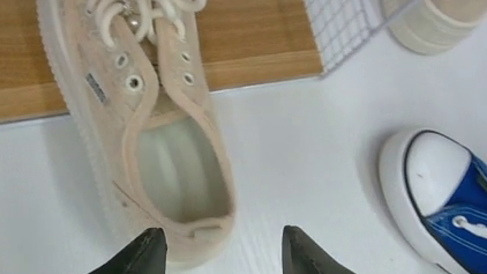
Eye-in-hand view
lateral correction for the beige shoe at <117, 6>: left
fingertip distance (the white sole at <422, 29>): 32.5 cm
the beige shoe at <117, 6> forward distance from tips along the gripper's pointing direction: 15.1 cm
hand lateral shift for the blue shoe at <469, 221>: 18.7 cm right
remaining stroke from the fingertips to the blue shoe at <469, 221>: 11.5 cm
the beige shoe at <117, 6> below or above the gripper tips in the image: above
